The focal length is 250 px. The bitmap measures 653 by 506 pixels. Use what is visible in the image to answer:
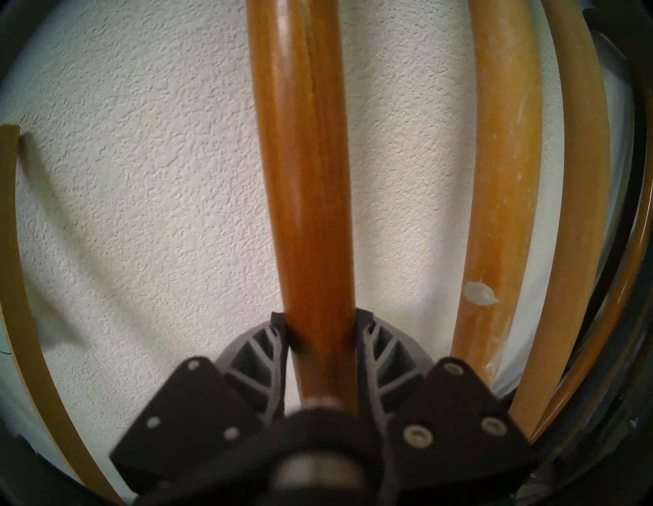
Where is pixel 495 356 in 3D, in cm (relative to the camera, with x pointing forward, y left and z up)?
(9.9, -7.5, -4.6)

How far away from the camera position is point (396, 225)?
0.198 meters

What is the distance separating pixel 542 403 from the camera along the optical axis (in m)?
0.156

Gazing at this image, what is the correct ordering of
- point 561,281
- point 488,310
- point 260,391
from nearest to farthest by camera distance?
point 260,391, point 488,310, point 561,281

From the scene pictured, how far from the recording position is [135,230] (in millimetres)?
142

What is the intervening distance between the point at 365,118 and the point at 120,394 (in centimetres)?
32.6

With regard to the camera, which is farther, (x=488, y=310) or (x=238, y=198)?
(x=238, y=198)

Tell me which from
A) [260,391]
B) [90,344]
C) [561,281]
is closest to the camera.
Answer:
[260,391]

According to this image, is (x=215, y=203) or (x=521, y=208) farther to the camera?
(x=215, y=203)

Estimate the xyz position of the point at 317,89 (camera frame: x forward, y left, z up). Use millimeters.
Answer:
(71, 2, 49)

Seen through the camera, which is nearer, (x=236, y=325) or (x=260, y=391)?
(x=260, y=391)

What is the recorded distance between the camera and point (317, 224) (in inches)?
3.38

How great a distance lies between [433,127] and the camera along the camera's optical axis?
0.165m

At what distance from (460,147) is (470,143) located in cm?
1.0

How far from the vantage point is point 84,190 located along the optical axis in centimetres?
12.0

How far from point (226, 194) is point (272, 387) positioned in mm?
115

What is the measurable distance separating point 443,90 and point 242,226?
16.4 cm

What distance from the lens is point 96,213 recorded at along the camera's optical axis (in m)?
0.129

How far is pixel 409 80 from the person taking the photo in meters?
0.145

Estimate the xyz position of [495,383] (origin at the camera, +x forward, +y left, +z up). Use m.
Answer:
(0.506, -0.392, -0.304)

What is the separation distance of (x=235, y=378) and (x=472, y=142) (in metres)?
0.219

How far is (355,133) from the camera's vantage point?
153 millimetres

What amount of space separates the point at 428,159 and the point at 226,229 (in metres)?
0.151
